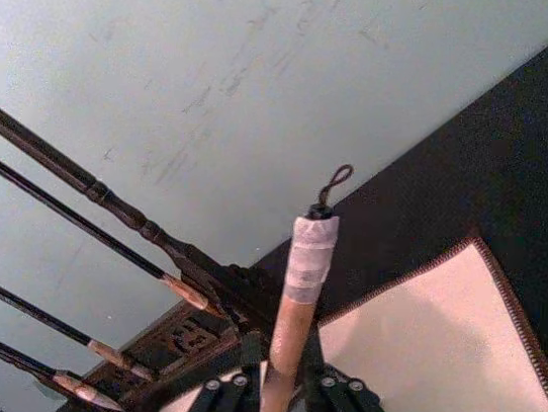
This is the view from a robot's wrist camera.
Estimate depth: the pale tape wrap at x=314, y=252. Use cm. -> Approximately 13.9 cm.
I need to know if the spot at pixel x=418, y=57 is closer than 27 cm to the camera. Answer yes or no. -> No.
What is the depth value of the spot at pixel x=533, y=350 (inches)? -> Approximately 7.5 in.
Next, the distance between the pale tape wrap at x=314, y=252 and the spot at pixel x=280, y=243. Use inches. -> Approximately 13.7 in.
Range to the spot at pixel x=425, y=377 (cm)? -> Approximately 22.6 cm.
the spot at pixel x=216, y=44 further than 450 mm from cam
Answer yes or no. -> No.
